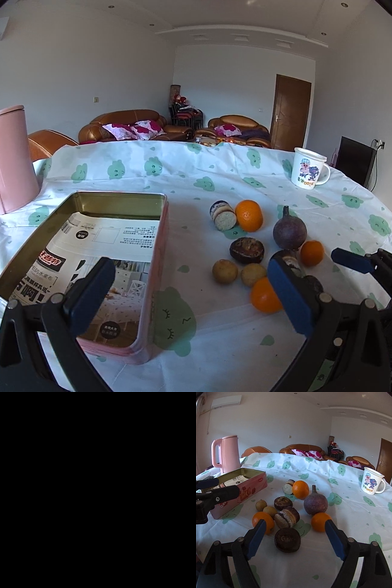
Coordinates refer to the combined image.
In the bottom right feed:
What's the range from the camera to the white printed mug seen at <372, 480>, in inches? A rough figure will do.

10 in

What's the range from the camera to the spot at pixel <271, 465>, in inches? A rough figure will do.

19 in

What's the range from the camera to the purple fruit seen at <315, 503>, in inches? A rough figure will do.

6 in

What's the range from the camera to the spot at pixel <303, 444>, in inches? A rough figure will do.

125 in

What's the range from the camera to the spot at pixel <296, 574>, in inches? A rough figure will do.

3 in

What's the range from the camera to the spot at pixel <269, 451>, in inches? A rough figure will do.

55 in

